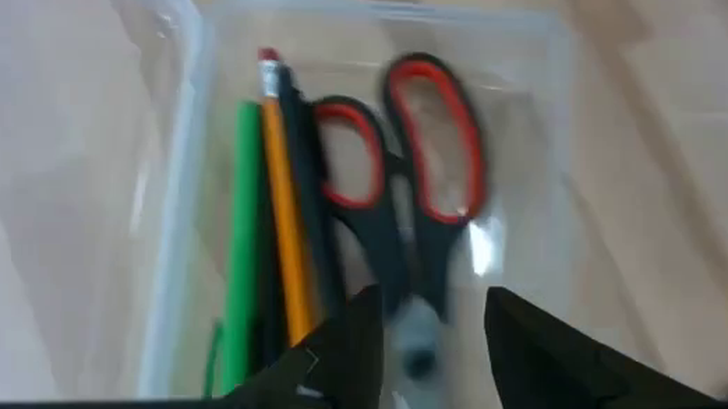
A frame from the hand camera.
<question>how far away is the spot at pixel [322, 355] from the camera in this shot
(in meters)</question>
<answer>roughly 0.069 m</answer>
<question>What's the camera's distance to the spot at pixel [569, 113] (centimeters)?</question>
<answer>roughly 18.2 cm</answer>
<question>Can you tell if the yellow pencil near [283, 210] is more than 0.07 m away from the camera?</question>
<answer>yes</answer>
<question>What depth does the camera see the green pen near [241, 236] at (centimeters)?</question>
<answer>roughly 17.5 cm</answer>
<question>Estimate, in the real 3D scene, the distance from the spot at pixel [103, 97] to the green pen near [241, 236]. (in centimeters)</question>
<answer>roughly 9.2 cm</answer>
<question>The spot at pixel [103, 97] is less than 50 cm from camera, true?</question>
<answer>yes</answer>
